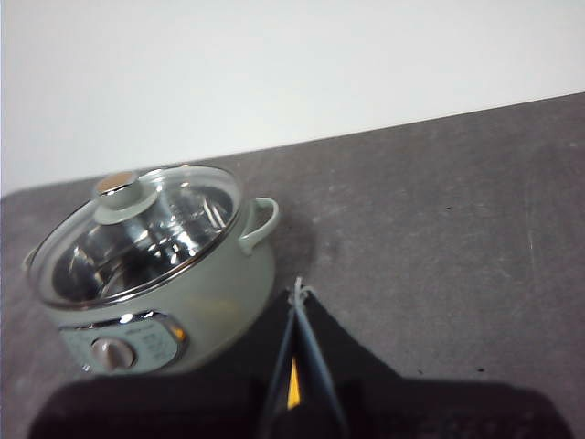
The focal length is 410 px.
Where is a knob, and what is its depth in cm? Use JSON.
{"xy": [114, 354], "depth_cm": 37.0}
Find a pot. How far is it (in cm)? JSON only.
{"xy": [151, 229], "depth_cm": 53.1}
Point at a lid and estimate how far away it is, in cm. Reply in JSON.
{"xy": [131, 233], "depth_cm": 53.9}
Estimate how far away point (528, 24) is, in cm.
64.6
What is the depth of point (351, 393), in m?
0.07
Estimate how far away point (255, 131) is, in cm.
83.4
